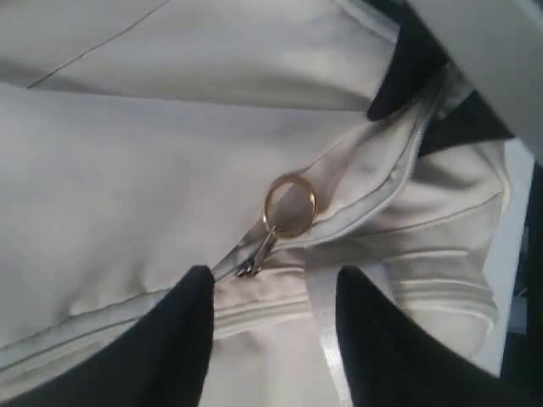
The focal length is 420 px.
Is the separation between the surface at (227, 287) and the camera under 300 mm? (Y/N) Y
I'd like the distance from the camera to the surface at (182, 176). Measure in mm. The depth is 243 mm.
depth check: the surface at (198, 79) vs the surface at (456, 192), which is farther The surface at (198, 79) is more distant.
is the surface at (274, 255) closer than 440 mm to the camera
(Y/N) Y
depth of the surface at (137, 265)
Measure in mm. Roughly 236 mm from the viewpoint.
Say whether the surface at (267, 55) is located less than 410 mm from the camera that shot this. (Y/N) Y
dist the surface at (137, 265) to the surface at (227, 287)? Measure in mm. About 53 mm apart.
